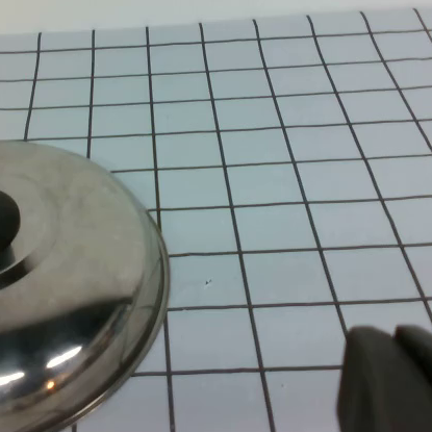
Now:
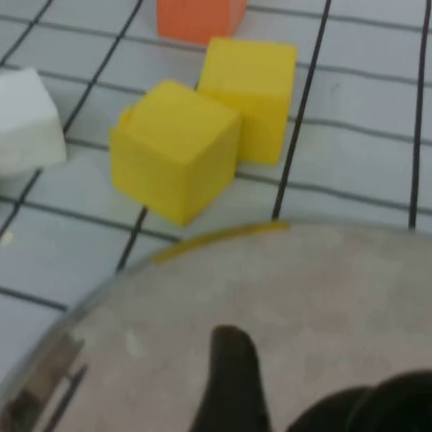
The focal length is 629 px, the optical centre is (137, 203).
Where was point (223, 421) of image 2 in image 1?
on the gripper
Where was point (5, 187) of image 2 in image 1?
out of view
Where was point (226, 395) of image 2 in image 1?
on the gripper
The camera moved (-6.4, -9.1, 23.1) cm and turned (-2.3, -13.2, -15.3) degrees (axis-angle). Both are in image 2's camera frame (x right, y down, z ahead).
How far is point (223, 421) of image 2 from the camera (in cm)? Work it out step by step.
In image 1: it moves with the camera, so can't triangulate
Depth by eye ≈ 8.4 cm
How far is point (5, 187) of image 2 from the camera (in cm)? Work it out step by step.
In image 1: out of view, so can't triangulate
Depth by eye ≈ 28.3 cm
